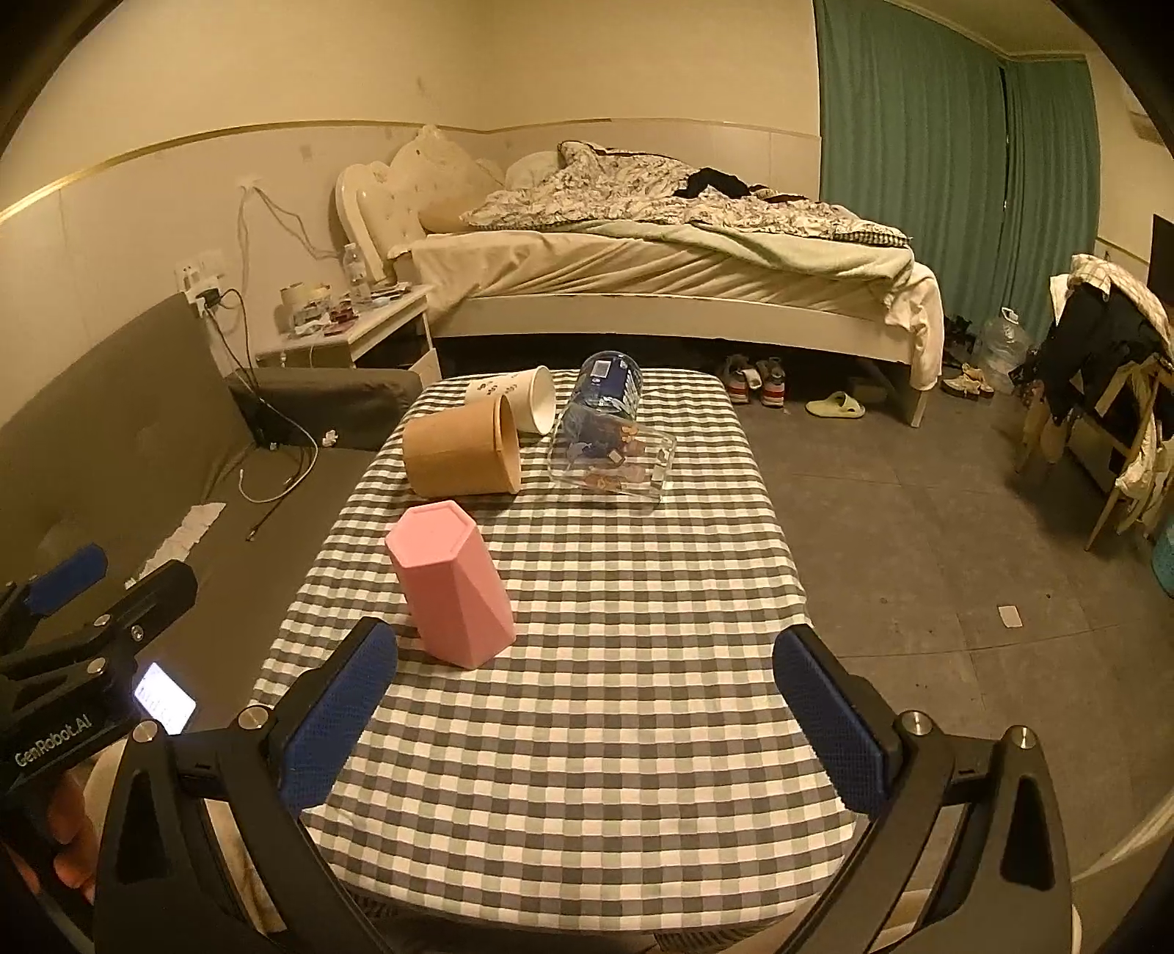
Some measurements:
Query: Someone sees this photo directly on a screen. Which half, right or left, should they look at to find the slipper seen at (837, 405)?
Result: Right
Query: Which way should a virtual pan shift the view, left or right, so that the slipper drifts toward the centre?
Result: Right
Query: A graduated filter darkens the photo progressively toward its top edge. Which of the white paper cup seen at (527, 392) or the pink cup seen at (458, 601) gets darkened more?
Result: The white paper cup
